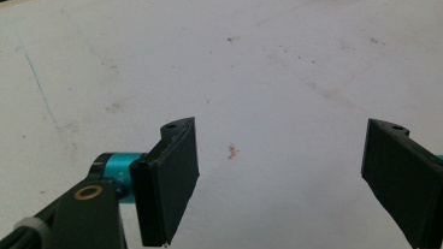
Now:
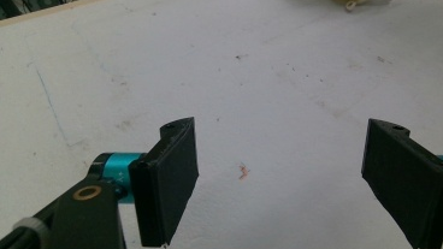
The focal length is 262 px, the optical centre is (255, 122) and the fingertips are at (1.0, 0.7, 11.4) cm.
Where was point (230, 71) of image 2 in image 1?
[221, 53]
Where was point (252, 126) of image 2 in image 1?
[242, 108]
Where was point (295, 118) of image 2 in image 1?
[286, 99]
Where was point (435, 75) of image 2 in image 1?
[429, 56]
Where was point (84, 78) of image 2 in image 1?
[74, 62]
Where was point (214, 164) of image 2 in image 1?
[204, 144]
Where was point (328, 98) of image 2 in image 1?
[319, 79]
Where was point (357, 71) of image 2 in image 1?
[349, 53]
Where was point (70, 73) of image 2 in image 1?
[59, 57]
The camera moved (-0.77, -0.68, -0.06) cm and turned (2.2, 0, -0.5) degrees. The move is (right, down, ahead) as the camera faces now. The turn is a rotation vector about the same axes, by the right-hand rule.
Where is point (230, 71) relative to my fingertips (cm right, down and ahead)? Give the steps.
In image 1: (221, 53)
Lens distortion: small
Without the rotation = (221, 53) rotated by (-2.2, 0, 0.5) degrees = (222, 63)
Parallax in x = 222 - 230 = -8 px, too small to triangulate
Depth ~ 25.8 cm
Right of the camera = (x - centre x) * depth / focal length = (230 - 255) * 25.8 / 262 = -2.5 cm
Down from the camera = (y - centre y) * depth / focal length = (71 - 122) * 25.8 / 262 = -5.0 cm
From the fingertips = (right, down, depth) - fingertips = (-2.5, -5.0, 25.8) - (1.0, 0.7, 11.4) = (-3.5, -5.7, 14.4) cm
Is that point where the fingertips would close? no
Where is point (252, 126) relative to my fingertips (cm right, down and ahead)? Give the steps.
In image 1: (242, 108)
Lens distortion: small
Without the rotation = (242, 108) rotated by (-2.2, 0, 0.5) degrees = (242, 118)
Parallax in x = 242 - 252 = -10 px
Pixels from centre = 242 - 255 = -13 px
Depth = (focal length * move right - pixels from centre * move ahead) / parallax = (262 * (-0.77) - (-13) * (-0.06)) / (-10) = (-201.74 - 0.78) / (-10) = -202.52 / (-10) = 20.3 cm
Right of the camera = (x - centre x) * depth / focal length = (252 - 255) * 20.3 / 262 = -0.2 cm
Down from the camera = (y - centre y) * depth / focal length = (126 - 122) * 20.3 / 262 = 0.3 cm
From the fingertips = (right, down, depth) - fingertips = (-0.2, 0.3, 20.3) - (1.0, 0.7, 11.4) = (-1.2, -0.4, 8.9) cm
Is that point where the fingertips would close? no
